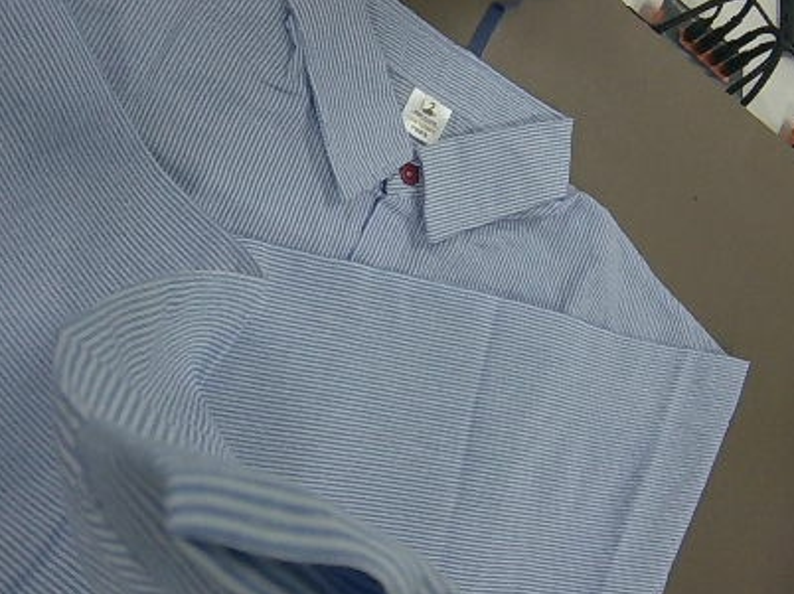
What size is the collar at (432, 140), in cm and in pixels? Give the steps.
Real size: about 15.8 cm
Endpoints: (297, 44), (527, 208)
Apparent size = sqrt((527 - 297)^2 + (208 - 44)^2) = 282 px
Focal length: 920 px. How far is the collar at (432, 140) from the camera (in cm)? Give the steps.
Distance = focal length * real size / apparent size = 920 * 15.8 / 282 = 51.5 cm
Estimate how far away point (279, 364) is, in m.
0.453
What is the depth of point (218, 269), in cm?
43.9
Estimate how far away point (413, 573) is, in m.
0.175
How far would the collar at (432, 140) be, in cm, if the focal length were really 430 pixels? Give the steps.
Distance = focal length * real size / apparent size = 430 * 15.8 / 282 = 24.1 cm
